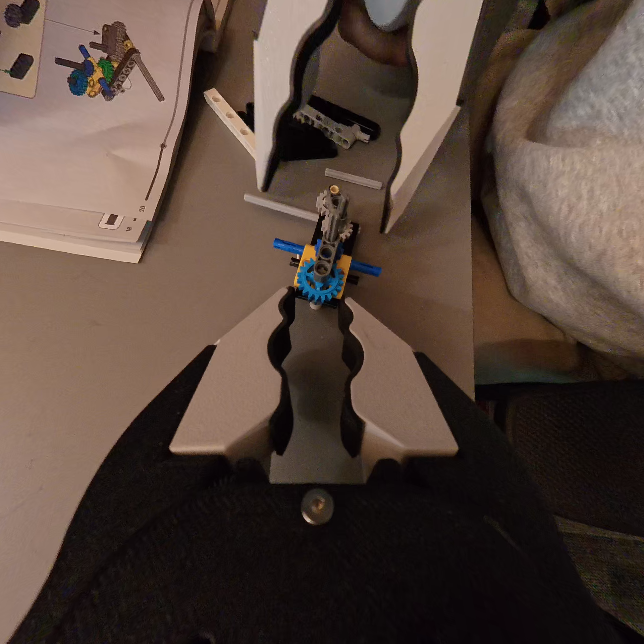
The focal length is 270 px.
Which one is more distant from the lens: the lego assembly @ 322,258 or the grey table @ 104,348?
the grey table
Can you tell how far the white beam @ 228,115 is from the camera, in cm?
18.1 cm
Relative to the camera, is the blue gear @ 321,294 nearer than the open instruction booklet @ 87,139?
yes
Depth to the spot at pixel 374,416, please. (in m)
0.071 m
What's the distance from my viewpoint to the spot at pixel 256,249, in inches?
6.5 in
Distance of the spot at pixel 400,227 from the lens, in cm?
18.1 cm
